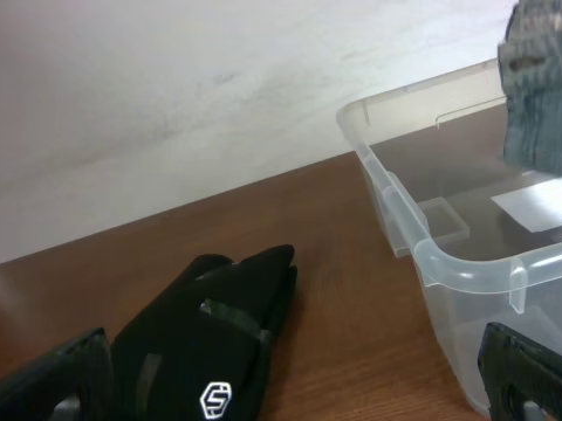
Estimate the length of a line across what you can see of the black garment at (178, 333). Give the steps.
Real size ≈ 12.7 cm
Opposite edges: (121, 333), (279, 333)
Size in pixels = 279 - 121 = 158 px
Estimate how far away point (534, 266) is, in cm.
14.4
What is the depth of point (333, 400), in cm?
26.4
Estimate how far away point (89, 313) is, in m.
0.441
